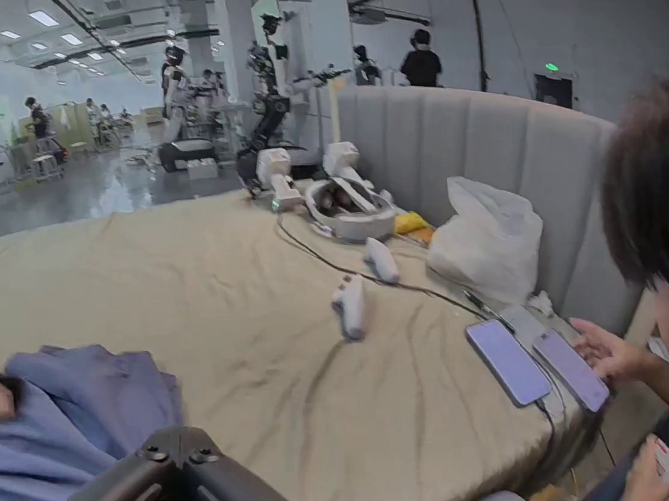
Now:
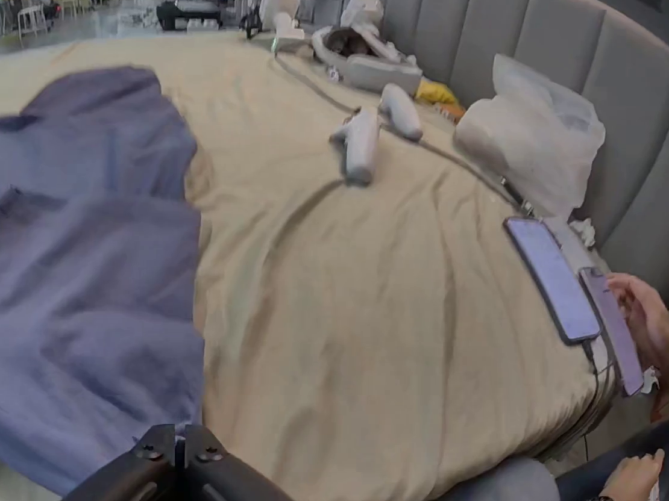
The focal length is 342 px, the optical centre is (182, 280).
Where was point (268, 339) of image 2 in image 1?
[311, 457]
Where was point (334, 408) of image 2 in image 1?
[352, 486]
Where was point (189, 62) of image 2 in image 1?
[214, 239]
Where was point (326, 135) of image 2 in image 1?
[329, 301]
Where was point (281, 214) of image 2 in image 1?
[307, 378]
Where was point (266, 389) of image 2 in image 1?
[314, 483]
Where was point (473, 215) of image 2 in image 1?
[439, 336]
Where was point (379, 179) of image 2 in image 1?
[370, 331]
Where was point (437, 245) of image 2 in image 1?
[411, 372]
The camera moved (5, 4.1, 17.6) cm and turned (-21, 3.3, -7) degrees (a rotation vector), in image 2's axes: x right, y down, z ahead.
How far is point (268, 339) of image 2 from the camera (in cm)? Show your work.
Match in image 1: (311, 457)
Lens distortion: too large to triangulate
Depth ≈ 19.9 cm
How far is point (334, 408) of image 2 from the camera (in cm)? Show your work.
Match in image 1: (352, 486)
Lens distortion: too large to triangulate
Depth ≈ 16.9 cm
